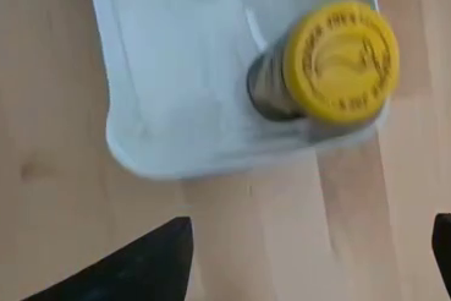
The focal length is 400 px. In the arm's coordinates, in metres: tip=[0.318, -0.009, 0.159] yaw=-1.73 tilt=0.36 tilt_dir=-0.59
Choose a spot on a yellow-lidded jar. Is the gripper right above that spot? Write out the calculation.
Yellow-lidded jar: at (323, 77)
Going straight down, the gripper lands at: (250, 188)
Error right in the image ≈ 0.017 m
Error up in the image ≈ 0.052 m
Image right, in the arm's axes = (cos(yaw), sin(yaw)) = (cos(-1.73), sin(-1.73)) = (-0.159, -0.987)
Image up, in the arm's axes = (-sin(yaw), cos(yaw)) = (0.987, -0.159)
Move = error right × image right + error up × image up = 0.017 × (-0.159, -0.987) + 0.052 × (0.987, -0.159) = (0.049, -0.025) m
Goal = tip + move = (0.318, -0.009) + (0.049, -0.025) = (0.367, -0.034) m
Distance to move = √(0.049² + (-0.025)²) = 0.055 m
Lined up (within 0.02 m)? 0.055 ≥ 0.02, so no
